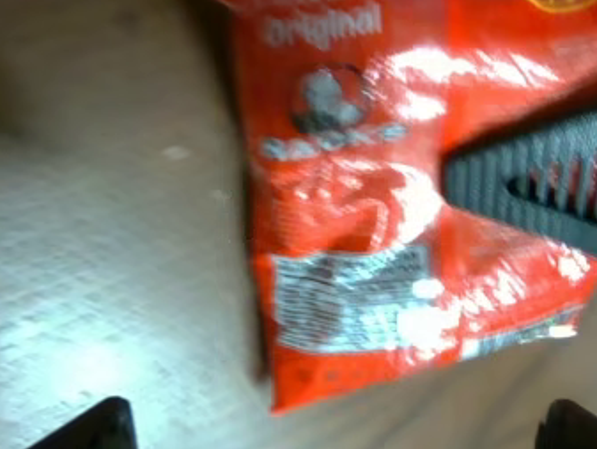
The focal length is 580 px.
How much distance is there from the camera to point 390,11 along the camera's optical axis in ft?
0.418

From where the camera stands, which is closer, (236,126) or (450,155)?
(450,155)

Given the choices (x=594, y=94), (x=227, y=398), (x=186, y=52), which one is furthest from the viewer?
(x=227, y=398)

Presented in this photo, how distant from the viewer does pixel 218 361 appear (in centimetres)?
18.4

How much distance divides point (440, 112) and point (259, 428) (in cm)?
12.5

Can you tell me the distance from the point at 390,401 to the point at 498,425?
75 mm

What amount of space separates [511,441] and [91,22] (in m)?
0.257

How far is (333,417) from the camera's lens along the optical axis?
215 millimetres

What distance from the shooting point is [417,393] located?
9.16 inches

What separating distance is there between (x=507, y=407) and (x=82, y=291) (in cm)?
20.2

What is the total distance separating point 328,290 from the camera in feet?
0.561

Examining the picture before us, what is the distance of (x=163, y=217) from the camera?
162 millimetres

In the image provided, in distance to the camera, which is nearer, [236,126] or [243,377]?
[236,126]

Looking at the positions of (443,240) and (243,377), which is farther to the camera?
(243,377)

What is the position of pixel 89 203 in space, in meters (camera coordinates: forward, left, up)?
(0.152, 0.054, 0.005)

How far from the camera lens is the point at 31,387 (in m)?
0.159

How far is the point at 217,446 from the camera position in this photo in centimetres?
19.4

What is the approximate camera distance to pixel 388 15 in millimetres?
127

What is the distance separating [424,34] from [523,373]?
19.2 centimetres

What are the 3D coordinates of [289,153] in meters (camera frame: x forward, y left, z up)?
(0.142, 0.002, 0.017)

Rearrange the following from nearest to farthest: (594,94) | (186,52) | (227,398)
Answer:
(594,94) < (186,52) < (227,398)

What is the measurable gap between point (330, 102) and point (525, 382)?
195 millimetres

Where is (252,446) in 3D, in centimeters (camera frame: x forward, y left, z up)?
(20.1, 1.6, -7.7)
